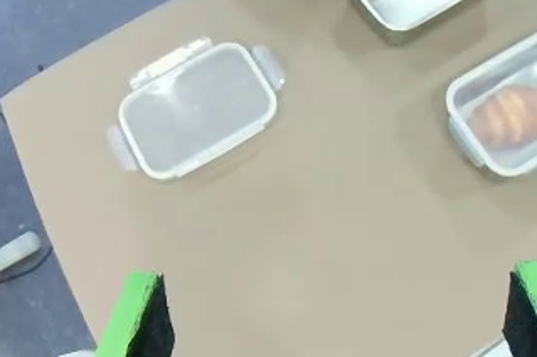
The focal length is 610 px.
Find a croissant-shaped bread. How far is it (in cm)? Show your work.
Location: (517, 113)
Edge pixels: (503, 87), (536, 136)
Size in pixels = √((536 - 503)² + (136 - 87)²) = 59 px
Physical size ≈ 7.4 cm
Distance = focal length · physical size / size in pixels = 610 · 7.4 / 59 = 76.5 cm
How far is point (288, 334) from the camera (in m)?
0.648
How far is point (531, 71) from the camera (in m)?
0.767
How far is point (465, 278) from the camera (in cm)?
67.0
